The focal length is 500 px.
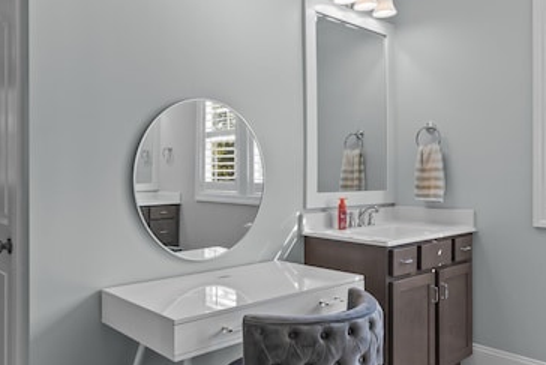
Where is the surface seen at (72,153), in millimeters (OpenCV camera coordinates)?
(-814, -116, 1960)

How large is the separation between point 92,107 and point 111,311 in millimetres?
842

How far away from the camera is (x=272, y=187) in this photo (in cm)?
277

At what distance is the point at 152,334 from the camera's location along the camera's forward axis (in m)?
1.75

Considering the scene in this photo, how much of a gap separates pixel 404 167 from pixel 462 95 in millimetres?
607

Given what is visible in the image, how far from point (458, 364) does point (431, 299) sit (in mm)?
666

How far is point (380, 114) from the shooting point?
3.50m

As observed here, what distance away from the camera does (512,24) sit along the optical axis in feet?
10.1

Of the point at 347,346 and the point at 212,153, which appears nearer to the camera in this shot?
the point at 347,346

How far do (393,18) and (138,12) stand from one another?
6.79ft

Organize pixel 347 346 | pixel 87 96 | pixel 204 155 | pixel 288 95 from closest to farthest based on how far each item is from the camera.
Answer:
pixel 347 346, pixel 87 96, pixel 204 155, pixel 288 95

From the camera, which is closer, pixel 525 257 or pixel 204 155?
pixel 204 155

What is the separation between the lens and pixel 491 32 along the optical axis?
124 inches

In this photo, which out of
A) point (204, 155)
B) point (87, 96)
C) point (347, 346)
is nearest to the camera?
point (347, 346)

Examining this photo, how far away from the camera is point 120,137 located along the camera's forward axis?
2114 mm

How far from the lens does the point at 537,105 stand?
9.63 feet

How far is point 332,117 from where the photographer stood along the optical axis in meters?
3.13

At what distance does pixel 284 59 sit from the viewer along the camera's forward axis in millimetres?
2837

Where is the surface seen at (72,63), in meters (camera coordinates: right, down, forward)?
(-0.81, -0.48, 1.96)

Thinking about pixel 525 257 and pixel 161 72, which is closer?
pixel 161 72

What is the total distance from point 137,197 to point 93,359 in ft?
2.30

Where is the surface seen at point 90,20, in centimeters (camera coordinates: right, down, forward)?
(-76, -67, 201)

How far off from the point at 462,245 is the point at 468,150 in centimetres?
60
